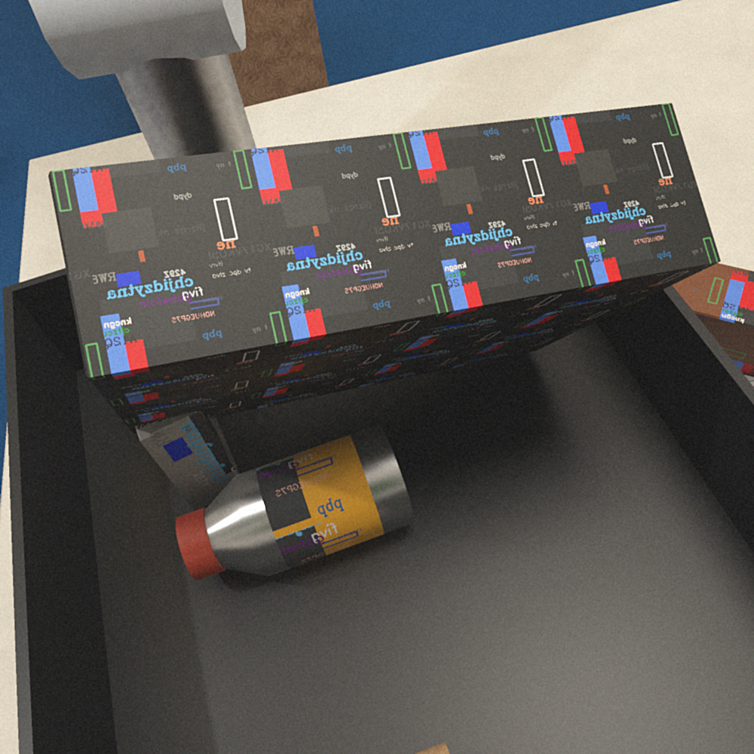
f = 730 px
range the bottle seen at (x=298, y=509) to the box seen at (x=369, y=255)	133 mm
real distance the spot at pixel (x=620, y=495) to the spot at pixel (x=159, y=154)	300 mm
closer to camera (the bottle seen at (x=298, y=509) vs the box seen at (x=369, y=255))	the box
